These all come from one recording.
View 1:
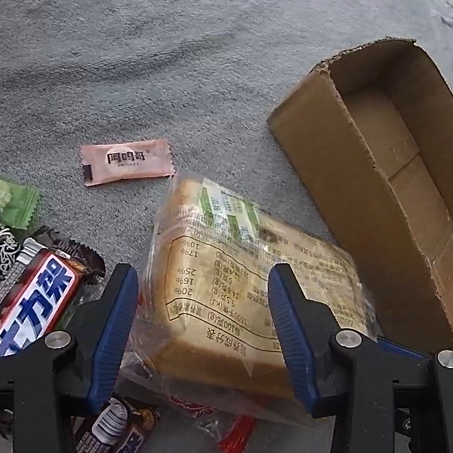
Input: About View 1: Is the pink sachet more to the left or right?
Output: Left.
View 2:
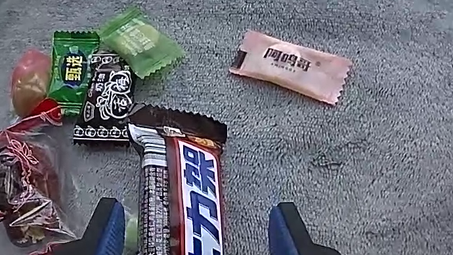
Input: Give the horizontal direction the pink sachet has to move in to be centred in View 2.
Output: Left.
